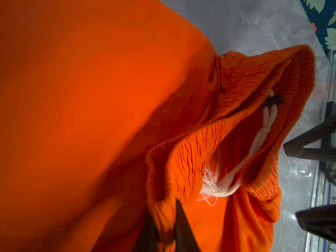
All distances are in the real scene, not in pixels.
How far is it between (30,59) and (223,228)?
221 mm

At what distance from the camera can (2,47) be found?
8.2 centimetres

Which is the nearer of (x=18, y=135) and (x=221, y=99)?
(x=18, y=135)

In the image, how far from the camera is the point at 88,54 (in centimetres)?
9.8

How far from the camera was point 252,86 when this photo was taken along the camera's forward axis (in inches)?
4.75

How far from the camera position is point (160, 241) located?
6.1 centimetres

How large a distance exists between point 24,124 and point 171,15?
0.14 meters

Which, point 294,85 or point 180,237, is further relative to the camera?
point 294,85

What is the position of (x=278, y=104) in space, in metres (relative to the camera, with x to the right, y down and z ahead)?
(0.114, -0.020, 0.146)

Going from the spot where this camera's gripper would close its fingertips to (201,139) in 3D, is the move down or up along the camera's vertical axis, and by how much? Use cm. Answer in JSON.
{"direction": "up", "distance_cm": 4.3}

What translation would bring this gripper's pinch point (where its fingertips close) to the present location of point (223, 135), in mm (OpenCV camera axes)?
(46, -45, 20)

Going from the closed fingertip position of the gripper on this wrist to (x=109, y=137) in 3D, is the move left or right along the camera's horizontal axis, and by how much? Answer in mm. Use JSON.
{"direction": "left", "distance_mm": 40}

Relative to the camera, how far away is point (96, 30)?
0.10m

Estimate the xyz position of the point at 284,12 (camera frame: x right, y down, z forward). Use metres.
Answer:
(0.271, -0.246, 0.331)

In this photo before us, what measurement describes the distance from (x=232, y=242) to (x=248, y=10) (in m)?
0.34

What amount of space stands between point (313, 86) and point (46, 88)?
0.22 m

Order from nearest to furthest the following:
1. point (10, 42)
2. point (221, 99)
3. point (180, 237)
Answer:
point (180, 237) → point (10, 42) → point (221, 99)

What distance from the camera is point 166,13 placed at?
0.13 metres

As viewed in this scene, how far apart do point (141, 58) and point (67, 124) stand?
0.07 m

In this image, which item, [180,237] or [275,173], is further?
[275,173]

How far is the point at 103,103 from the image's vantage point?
9.9cm

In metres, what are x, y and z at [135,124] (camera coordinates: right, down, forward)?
(-0.025, -0.001, 0.110)

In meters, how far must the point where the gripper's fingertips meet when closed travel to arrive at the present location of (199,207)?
0.07

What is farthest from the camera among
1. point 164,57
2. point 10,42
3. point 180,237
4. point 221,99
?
point 221,99

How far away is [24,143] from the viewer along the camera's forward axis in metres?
0.08

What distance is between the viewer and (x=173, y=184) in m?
0.09

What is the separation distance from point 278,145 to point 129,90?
0.14 m
